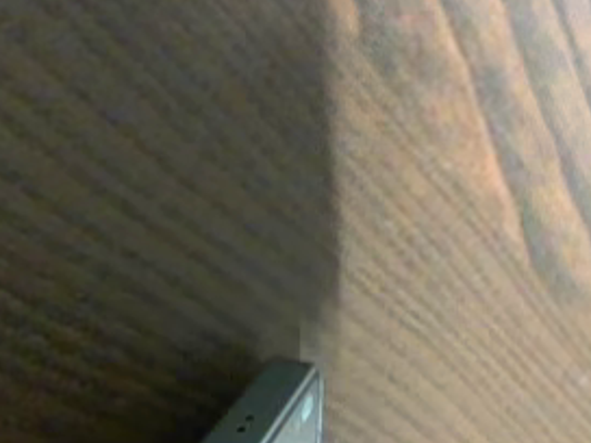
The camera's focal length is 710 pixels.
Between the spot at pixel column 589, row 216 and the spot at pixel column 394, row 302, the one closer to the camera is the spot at pixel column 394, row 302.
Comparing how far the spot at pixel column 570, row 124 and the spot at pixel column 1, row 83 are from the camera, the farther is the spot at pixel column 570, row 124.
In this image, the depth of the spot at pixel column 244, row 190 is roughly one hundred six millimetres.
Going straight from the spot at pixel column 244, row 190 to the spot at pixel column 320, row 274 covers twenty-three millimetres.
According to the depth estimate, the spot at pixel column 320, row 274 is one hundred twenty millimetres from the camera.
